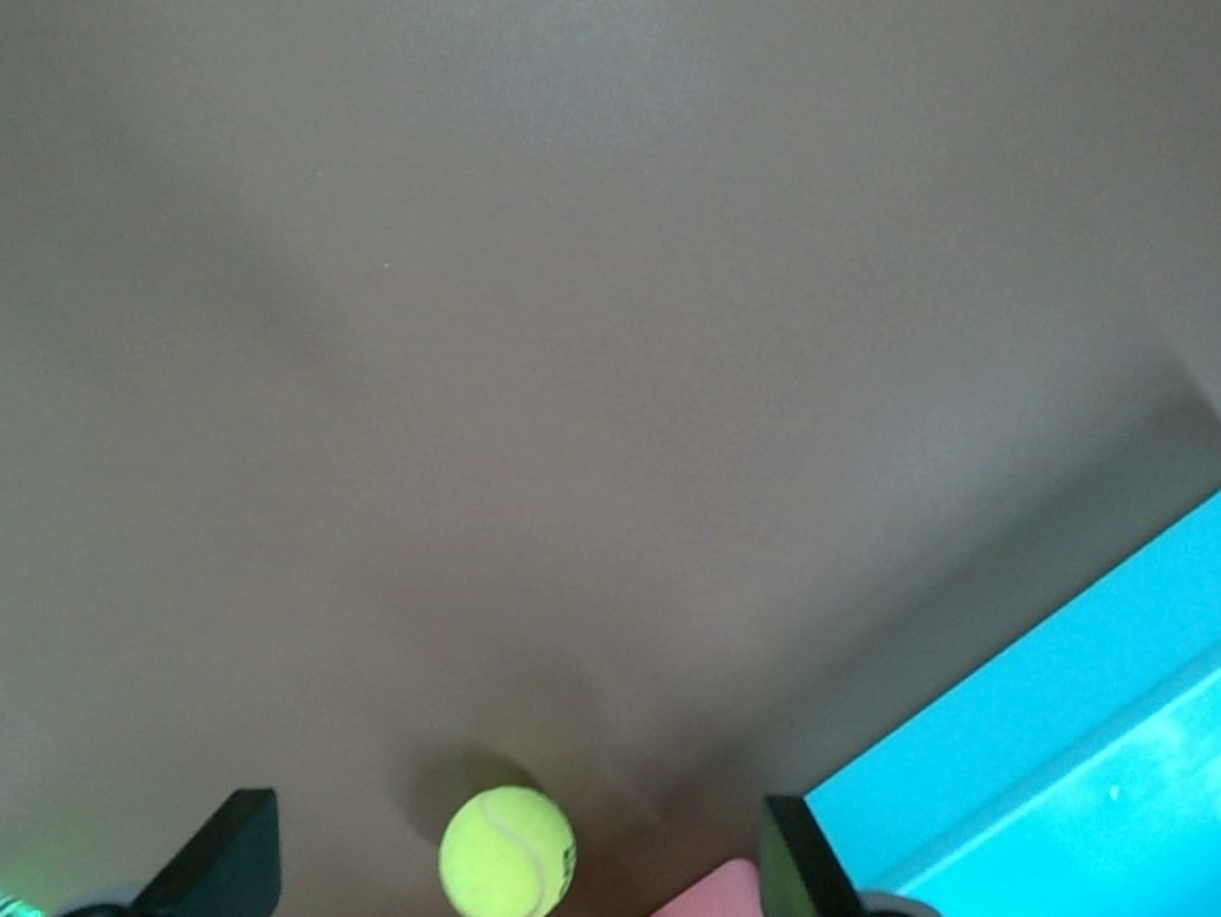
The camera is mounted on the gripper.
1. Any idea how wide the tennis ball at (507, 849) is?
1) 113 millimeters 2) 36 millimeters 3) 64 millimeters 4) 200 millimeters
3) 64 millimeters
